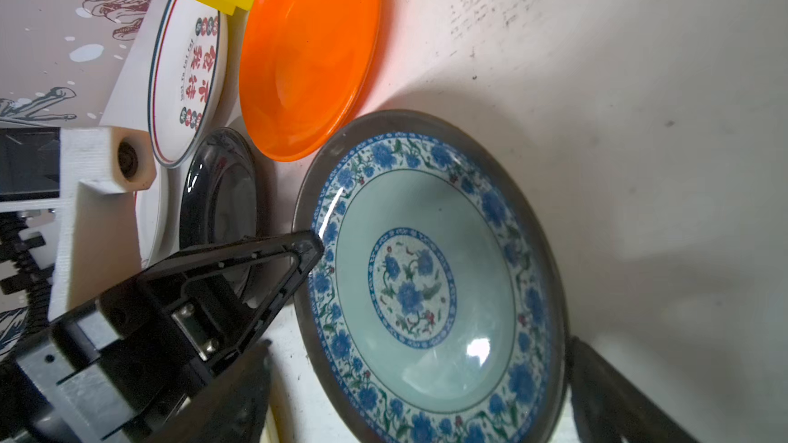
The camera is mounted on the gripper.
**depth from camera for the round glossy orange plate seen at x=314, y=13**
8.5 inches

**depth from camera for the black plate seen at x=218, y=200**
11.3 inches

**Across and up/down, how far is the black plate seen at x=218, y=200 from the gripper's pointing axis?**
left by 7.3 inches; down by 2.2 inches

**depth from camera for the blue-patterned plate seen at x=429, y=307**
5.4 inches

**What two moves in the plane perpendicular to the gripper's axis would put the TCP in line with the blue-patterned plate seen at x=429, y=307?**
right by 0.2 inches; down by 0.8 inches

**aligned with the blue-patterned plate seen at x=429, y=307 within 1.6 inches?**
yep

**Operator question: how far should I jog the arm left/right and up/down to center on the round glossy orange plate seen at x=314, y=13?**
left by 2.8 inches; up by 3.6 inches

